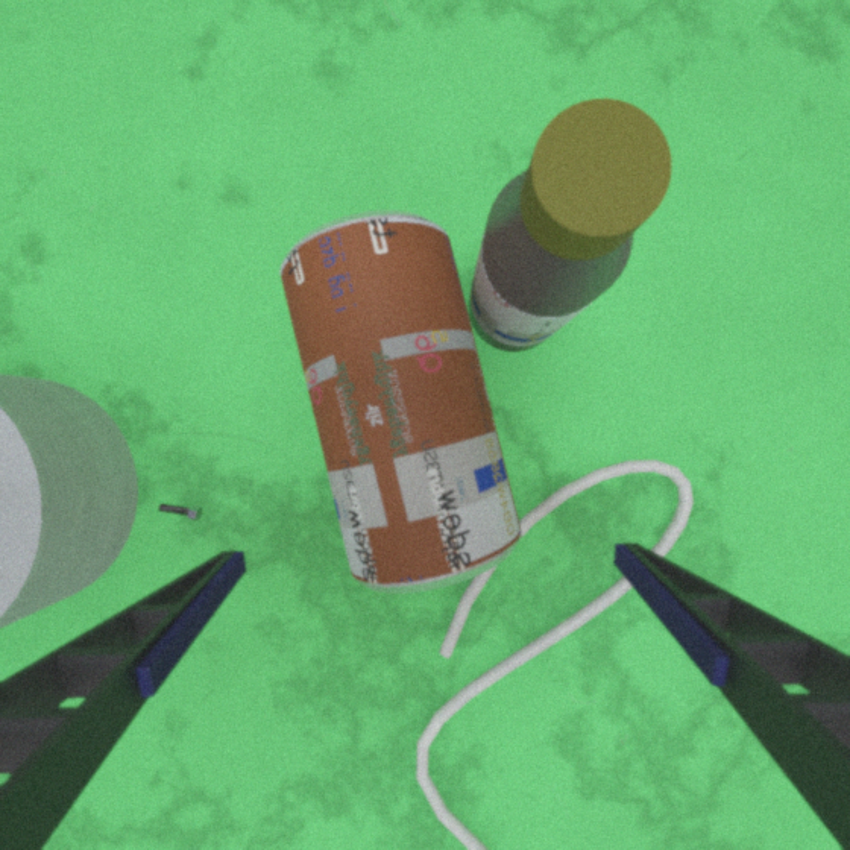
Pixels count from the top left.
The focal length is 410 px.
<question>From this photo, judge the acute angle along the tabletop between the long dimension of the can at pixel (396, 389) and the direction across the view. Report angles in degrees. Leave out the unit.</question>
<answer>76</answer>
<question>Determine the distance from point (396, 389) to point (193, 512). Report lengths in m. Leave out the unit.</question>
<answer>0.13</answer>
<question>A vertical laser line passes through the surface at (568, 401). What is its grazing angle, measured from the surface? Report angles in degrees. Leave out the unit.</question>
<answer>90</answer>
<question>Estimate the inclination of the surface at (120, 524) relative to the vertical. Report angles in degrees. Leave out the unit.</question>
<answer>0</answer>
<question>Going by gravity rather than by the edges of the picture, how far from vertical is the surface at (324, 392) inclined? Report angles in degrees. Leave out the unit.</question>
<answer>46</answer>
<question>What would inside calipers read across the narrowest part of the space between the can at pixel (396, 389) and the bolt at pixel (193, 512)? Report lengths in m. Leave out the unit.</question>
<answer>0.08</answer>
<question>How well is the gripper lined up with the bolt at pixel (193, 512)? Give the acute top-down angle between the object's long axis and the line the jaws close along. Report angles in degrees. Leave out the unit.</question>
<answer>10</answer>
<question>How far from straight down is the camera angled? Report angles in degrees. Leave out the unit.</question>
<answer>2</answer>
